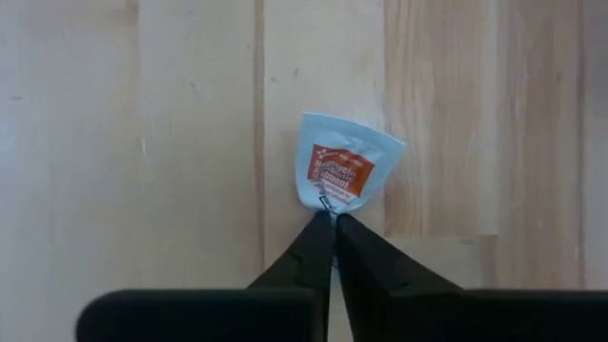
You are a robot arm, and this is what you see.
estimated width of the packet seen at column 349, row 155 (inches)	1
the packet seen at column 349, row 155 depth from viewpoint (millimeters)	100
